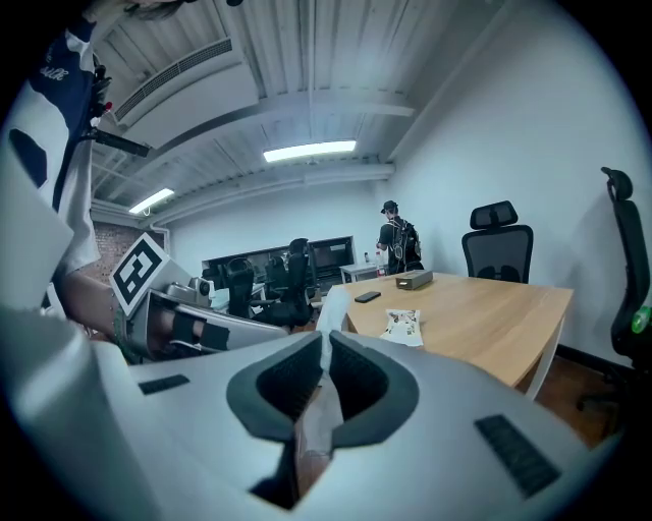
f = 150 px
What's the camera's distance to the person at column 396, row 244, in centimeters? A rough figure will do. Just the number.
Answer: 176
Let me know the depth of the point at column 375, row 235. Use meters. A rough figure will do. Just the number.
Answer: 3.19
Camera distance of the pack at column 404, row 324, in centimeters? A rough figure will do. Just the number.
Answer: 38
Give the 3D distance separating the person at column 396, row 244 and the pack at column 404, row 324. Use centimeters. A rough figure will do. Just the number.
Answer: 155
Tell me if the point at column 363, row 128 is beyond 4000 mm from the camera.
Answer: No.
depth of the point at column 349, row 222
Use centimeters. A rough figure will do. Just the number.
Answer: 316
